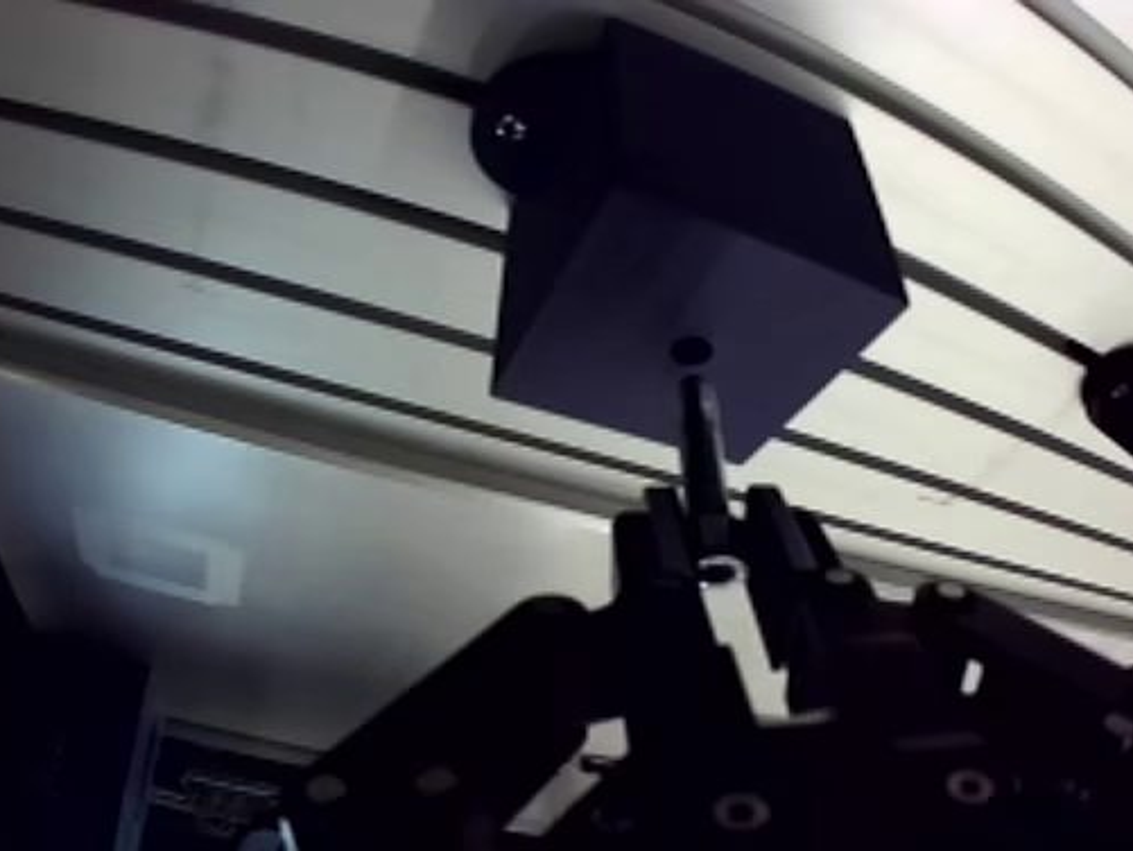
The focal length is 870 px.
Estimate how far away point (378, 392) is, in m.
0.34
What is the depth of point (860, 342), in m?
0.19
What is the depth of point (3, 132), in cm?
22.6
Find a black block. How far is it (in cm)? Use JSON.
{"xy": [690, 225], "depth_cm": 16.8}
